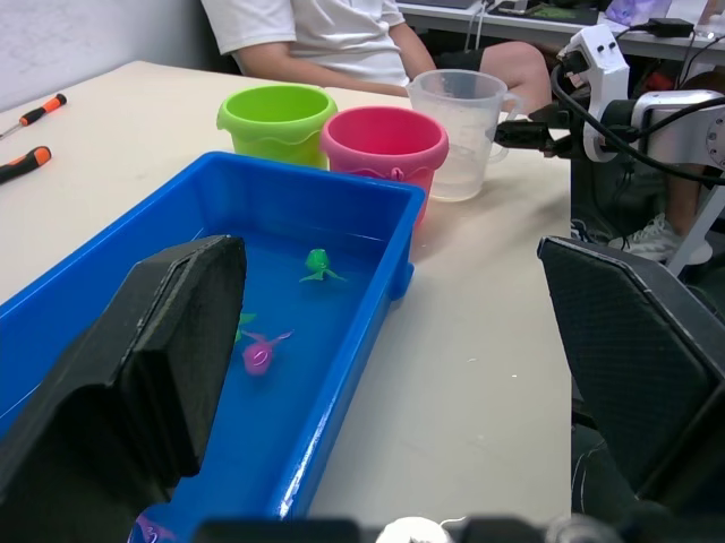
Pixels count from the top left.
From where this photo was taken, how far away is point (503,442)? Measure in millimetres. Return JSON.
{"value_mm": 259}
From where this photo was taken, how far away is point (542,196)? Measure in millimetres. Return JSON.
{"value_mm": 468}
From where this photo was taken, how far away is point (218,345)? Measure in millimetres. Return JSON.
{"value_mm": 78}
From where this photo was taken, how far away is point (370,477)? Measure in millimetres. Return JSON.
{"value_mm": 237}
From where this photo was taken, how far away is point (272,131)? Measure in millimetres. Return JSON.
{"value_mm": 385}
From where this photo was taken, how far away is point (513,49)? Measure in millimetres. Return JSON.
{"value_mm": 888}
